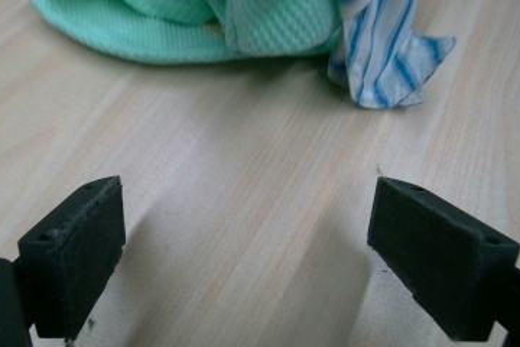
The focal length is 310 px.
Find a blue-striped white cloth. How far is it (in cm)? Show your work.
Pixel: (386, 60)
Endpoints: (331, 54), (447, 54)
Apparent size = 447 - 331 = 116 px
Actual size ≈ 4.5 cm
Depth = focal length · actual size / apparent size = 310 · 4.5 / 116 = 12.0 cm
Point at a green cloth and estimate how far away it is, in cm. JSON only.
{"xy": [156, 32], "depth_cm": 14.1}
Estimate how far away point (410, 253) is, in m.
0.074
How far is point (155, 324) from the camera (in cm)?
9.6
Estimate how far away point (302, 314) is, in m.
0.097
